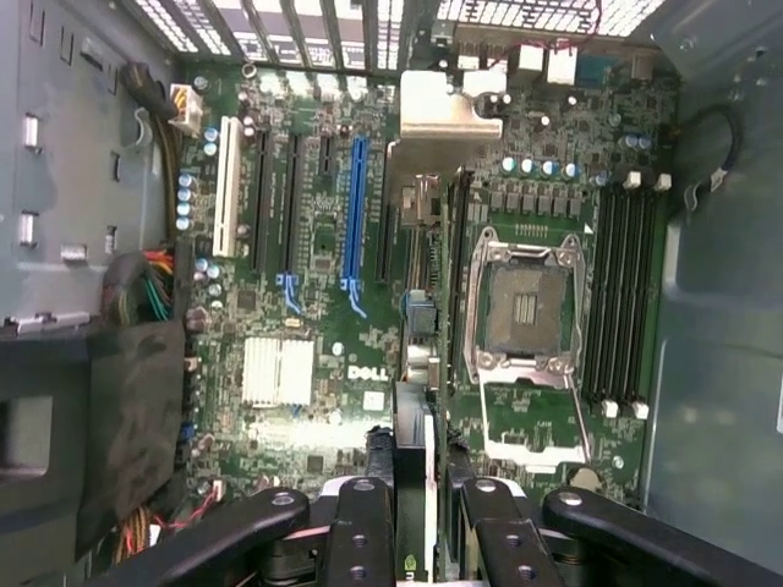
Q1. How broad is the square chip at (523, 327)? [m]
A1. 0.048 m.

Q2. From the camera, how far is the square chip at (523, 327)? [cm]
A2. 31.7 cm.

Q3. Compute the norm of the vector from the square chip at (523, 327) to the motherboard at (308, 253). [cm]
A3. 14.8 cm.

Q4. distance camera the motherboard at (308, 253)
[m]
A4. 0.313 m.

